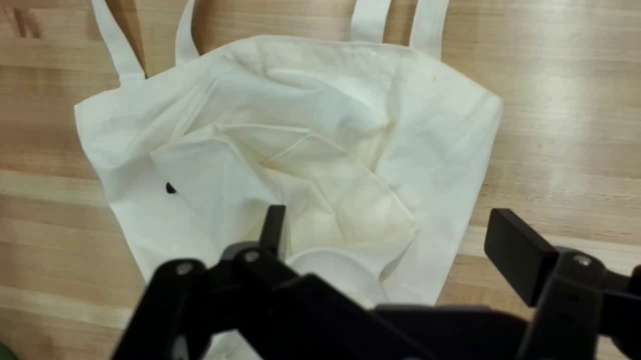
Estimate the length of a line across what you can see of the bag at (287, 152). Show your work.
Actual size ≈ 34.4 cm
Edge pixels: (85, 152), (489, 152)
Apparent size = 489 - 85 = 404 px
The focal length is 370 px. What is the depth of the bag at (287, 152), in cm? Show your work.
Depth = focal length * actual size / apparent size = 370 * 34.4 / 404 = 31.5 cm
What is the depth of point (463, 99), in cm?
26.9
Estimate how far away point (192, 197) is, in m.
0.32
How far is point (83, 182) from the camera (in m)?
0.36
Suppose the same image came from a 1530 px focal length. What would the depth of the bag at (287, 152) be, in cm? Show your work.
Depth = focal length * actual size / apparent size = 1530 * 34.4 / 404 = 130.3 cm
